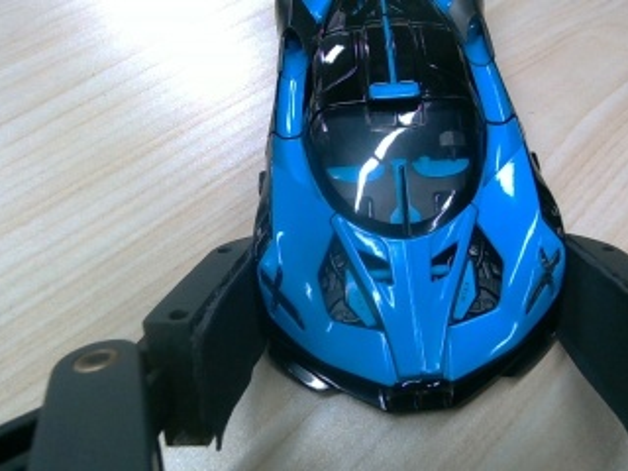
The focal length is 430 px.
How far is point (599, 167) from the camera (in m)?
0.129
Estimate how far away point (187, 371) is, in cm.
6.3
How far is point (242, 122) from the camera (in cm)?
14.4
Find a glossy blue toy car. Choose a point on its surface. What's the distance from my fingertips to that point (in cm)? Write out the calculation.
Where the fingertips would meet: at (405, 264), depth ≈ 11.4 cm
Glossy blue toy car: at (407, 240), depth ≈ 8.2 cm
Forward = object depth − fingertip depth = 8.2 − 11.4 = -3.2 cm
Right of the fingertips ≈ -0.2 cm
Down from the fingertips ≈ -0.7 cm
Distance = √(forward² + right² + down²) = √((-3.2)² + (-0.2)² + (-0.7)²) = 3.3 cm
